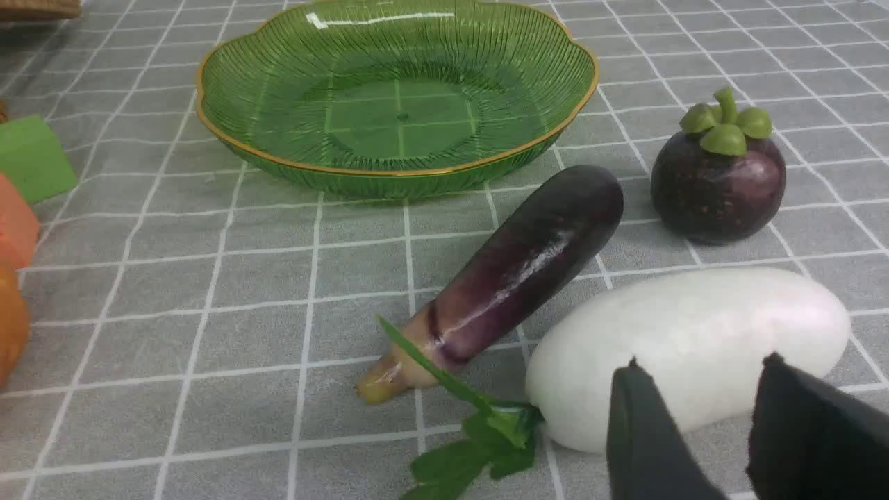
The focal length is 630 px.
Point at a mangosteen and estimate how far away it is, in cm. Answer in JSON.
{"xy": [719, 178], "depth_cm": 29.8}
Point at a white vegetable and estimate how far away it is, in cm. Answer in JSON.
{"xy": [694, 332], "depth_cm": 21.6}
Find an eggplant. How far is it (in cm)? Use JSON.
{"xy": [521, 271], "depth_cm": 27.2}
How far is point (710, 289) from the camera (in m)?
0.228
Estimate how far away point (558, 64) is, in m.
0.424
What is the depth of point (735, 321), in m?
0.218
